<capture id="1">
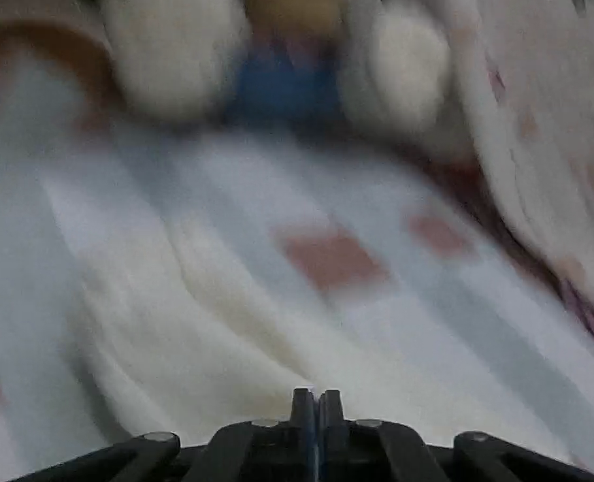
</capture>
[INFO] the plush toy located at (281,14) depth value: 14.9 inches
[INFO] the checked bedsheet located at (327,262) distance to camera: 12.4 inches
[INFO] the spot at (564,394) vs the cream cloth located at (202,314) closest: the cream cloth located at (202,314)
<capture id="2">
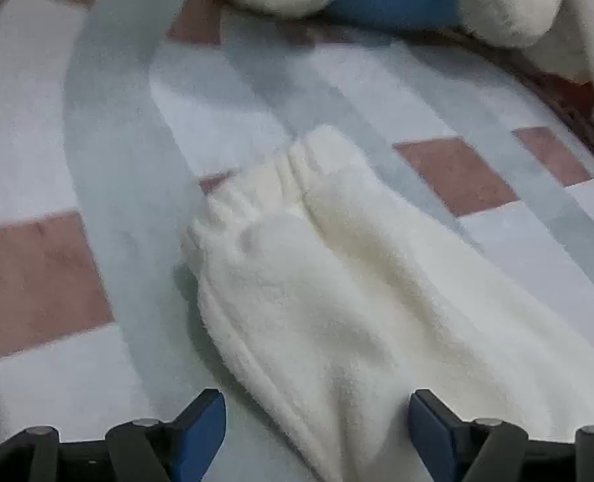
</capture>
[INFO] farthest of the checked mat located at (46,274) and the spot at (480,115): the spot at (480,115)
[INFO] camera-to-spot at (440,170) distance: 11.6 inches
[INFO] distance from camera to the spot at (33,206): 7.9 inches
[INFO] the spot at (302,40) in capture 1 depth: 16.3 inches
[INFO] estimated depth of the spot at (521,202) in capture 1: 17.4 inches
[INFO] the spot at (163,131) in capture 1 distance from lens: 15.5 inches
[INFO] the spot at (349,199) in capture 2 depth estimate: 7.1 inches
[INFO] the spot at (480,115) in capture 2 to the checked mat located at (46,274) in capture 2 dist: 12.9 inches
